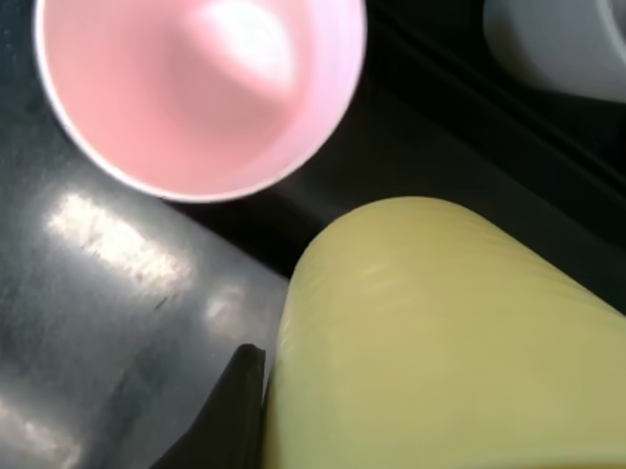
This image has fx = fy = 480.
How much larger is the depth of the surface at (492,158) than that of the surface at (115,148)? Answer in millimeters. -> The front-to-back separation from the surface at (115,148) back to the surface at (492,158) is 93 millimeters.
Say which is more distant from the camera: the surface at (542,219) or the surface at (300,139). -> Of the surface at (542,219) and the surface at (300,139), the camera is farther from the surface at (542,219).
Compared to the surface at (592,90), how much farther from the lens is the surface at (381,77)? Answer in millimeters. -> The surface at (381,77) sits deeper in the scene than the surface at (592,90), by 45 millimeters.
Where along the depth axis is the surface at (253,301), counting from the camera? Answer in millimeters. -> The distance from the camera to the surface at (253,301) comes out to 214 millimeters.
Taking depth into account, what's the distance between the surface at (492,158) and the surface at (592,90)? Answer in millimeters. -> Measured point to point, the surface at (492,158) and the surface at (592,90) are 59 millimeters apart.
